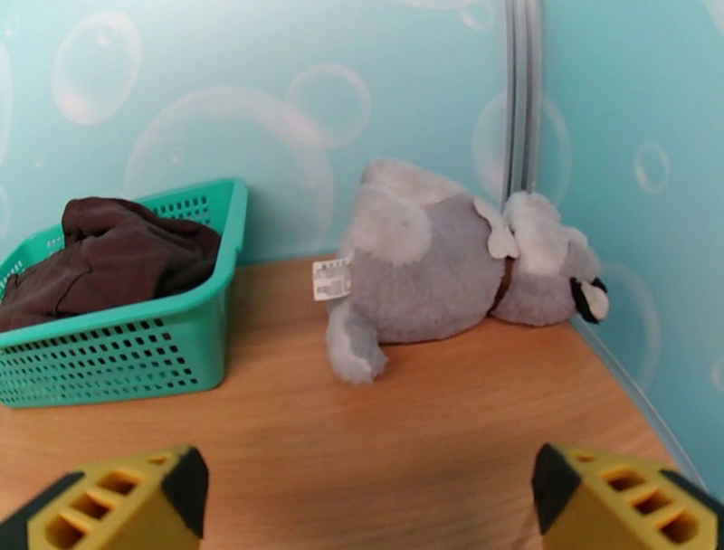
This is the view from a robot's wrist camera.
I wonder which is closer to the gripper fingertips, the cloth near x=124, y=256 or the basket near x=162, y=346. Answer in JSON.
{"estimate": "basket"}
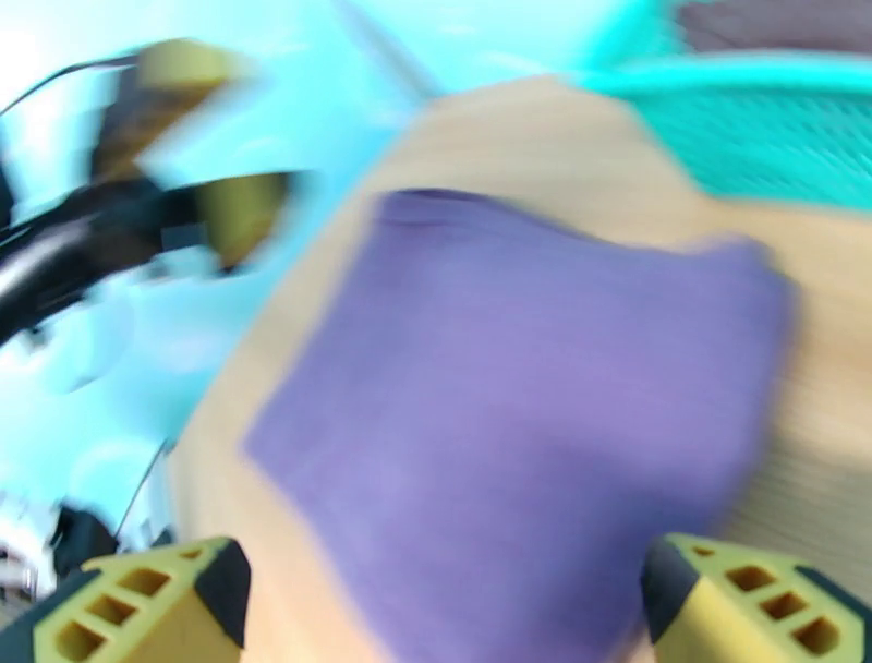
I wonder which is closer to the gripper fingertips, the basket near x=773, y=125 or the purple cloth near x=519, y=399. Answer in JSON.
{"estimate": "purple cloth"}
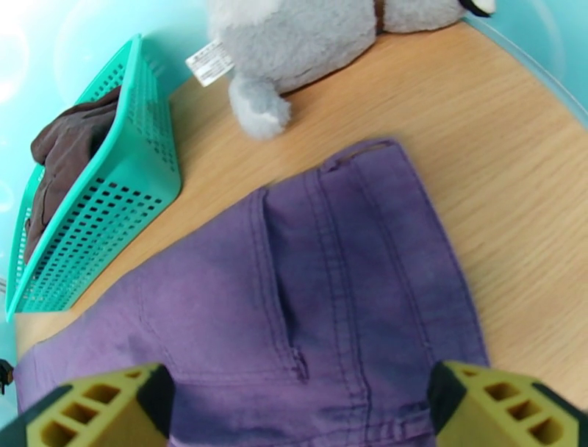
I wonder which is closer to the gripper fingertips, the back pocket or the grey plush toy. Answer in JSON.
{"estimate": "back pocket"}
